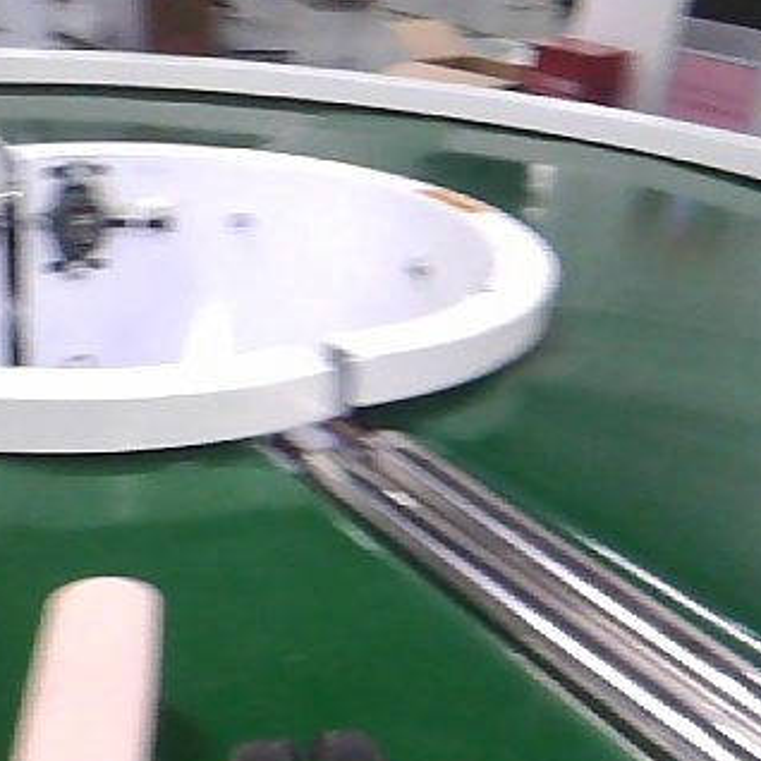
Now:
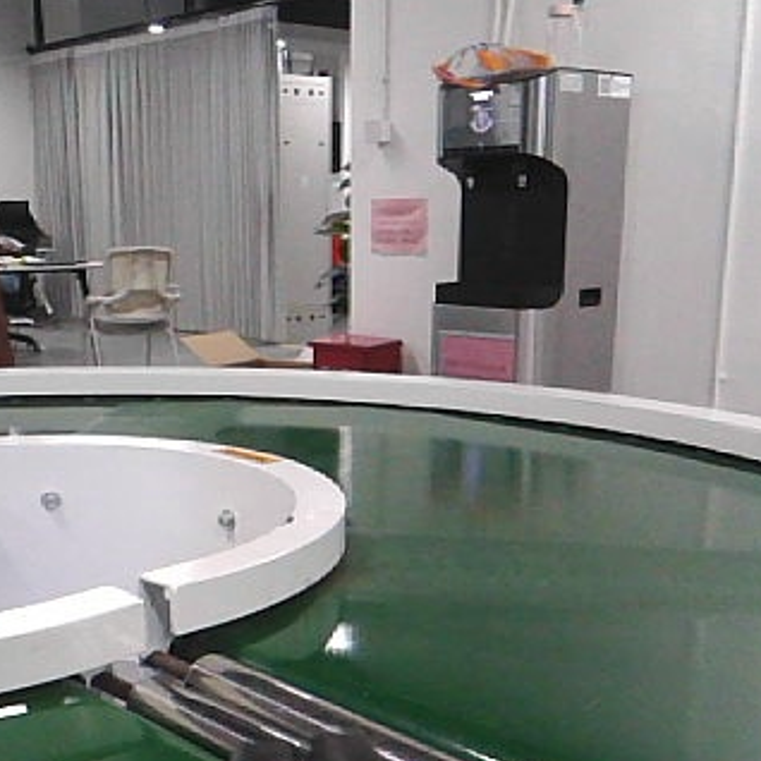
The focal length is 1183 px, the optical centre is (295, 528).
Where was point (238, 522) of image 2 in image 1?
[432, 277]
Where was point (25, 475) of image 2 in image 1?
[217, 192]
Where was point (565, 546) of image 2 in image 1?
out of view
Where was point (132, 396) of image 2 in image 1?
[334, 104]
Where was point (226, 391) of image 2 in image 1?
[433, 109]
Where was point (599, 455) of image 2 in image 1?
out of view
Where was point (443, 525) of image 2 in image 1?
[650, 304]
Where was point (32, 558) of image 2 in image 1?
[215, 280]
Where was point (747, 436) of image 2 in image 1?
out of view
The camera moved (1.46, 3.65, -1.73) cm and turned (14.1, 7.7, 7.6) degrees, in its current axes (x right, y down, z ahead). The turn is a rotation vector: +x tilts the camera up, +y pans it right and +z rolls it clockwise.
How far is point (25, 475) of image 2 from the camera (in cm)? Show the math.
In image 1: (217, 192)
Lens distortion: small
Without the rotation = (217, 192) rotated by (-14.1, -7.7, -7.6) degrees = (36, 511)
Shift in y = 511 − 475 = 36 px
Pixels from centre = 511 − 528 = -17 px
Depth = (focal length × move down − pixels from centre × move ahead) ÷ shift = (1183 × 3.65 − (-17) × (-1.73)) ÷ 36 = (4317.95 − 29.41) ÷ 36 = 4288.54 ÷ 36 = 119.1 cm
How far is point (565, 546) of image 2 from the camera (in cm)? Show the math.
In image 1: out of view, so can't triangulate
Estimated depth ≈ 94.7 cm
